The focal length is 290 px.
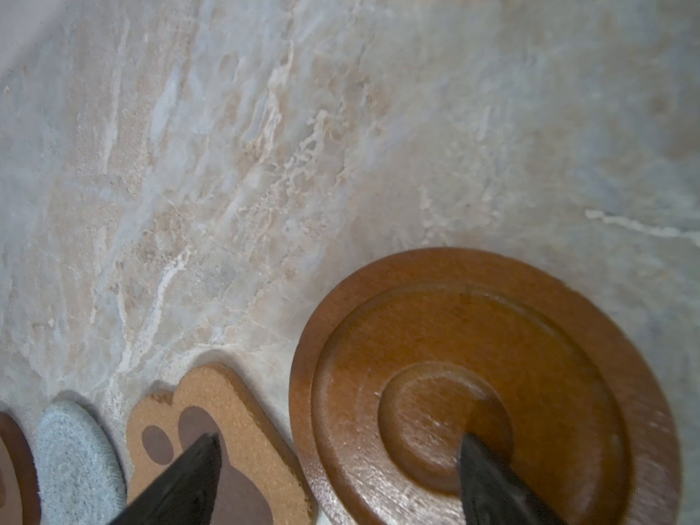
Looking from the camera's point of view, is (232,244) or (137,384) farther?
(137,384)

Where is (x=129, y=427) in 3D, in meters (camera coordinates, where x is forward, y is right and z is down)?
(0.156, -0.127, 0.089)

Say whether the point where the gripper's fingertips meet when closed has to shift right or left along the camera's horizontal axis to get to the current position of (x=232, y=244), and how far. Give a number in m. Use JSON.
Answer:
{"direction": "left", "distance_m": 0.049}

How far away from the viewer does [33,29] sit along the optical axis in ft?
0.667

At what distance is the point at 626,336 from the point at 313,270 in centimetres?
9.9

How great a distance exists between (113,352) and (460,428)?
0.651 feet

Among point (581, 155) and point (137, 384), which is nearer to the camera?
point (581, 155)

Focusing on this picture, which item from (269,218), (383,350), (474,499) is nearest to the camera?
(474,499)

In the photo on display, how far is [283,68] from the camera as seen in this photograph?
0.126 metres

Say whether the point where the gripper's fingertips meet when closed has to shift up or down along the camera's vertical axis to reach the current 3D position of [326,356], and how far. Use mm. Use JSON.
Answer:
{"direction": "up", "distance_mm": 23}

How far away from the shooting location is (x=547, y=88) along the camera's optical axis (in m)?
0.093

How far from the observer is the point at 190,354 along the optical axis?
0.147 metres

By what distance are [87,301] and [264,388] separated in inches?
5.66

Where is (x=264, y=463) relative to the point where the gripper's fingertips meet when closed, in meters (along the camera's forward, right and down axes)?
(0.033, -0.031, 0.026)

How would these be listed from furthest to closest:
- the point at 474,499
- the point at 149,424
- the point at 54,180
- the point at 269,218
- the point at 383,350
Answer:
the point at 54,180 > the point at 149,424 > the point at 269,218 > the point at 383,350 > the point at 474,499

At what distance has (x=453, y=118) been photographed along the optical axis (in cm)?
10.2

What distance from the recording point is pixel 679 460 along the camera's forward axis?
75 millimetres

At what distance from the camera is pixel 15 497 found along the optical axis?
0.211 meters

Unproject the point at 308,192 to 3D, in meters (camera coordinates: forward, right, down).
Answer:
(0.121, -0.018, -0.026)

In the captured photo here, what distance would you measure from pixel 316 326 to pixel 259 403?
0.176ft

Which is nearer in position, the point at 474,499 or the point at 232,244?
the point at 474,499

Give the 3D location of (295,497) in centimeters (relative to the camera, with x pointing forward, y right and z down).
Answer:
(11.8, -2.3, 9.3)

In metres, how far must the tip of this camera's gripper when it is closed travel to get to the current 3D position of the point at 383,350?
0.035

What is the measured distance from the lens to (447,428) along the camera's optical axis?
96mm

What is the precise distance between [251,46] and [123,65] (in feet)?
0.295

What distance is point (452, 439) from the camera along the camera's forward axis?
0.096 meters

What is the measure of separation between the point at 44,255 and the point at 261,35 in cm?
21.2
